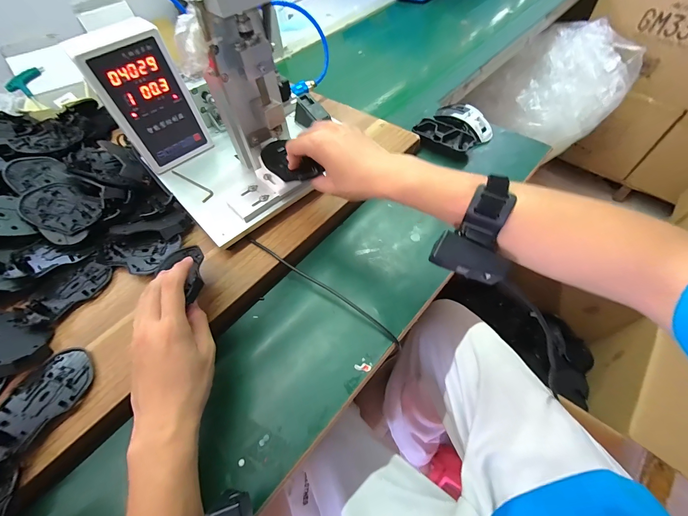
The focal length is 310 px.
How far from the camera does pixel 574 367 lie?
887mm

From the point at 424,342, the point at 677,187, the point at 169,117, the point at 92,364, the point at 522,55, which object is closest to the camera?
the point at 92,364

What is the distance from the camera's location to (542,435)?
1.347ft

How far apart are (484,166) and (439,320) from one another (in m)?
0.293

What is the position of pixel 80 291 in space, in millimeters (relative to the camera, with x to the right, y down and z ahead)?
(-350, 45, 405)

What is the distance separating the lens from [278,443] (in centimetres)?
32.2

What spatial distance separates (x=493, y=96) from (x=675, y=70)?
0.645 m

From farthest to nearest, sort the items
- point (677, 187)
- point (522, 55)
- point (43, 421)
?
point (677, 187) > point (522, 55) > point (43, 421)

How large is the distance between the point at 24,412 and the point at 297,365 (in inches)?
11.00

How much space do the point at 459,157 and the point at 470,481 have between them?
0.519 metres

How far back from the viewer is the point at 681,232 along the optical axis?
9.36 inches

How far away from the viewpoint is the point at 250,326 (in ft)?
1.307

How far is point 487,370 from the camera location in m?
0.478

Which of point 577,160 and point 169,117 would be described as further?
point 577,160

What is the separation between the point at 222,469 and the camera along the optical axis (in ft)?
1.034

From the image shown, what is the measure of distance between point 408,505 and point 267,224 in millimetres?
424

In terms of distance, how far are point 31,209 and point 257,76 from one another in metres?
0.398

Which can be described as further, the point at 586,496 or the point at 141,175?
the point at 141,175

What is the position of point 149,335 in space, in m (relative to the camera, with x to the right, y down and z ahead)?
(-0.176, 0.070, 0.276)

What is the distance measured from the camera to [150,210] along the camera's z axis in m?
0.465

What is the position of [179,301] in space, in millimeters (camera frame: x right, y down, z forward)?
(-158, 41, 293)

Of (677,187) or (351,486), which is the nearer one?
(351,486)

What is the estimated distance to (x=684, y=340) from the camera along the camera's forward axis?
226mm
